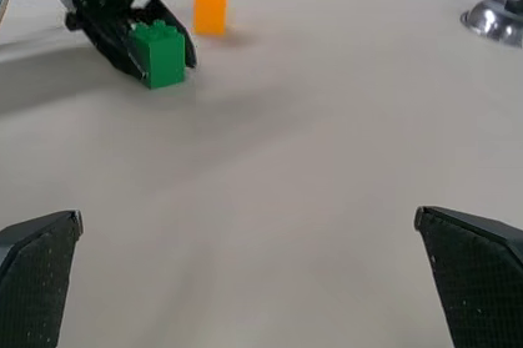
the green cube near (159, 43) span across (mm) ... 35
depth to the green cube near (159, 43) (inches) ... 14.5
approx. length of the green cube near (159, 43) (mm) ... 49
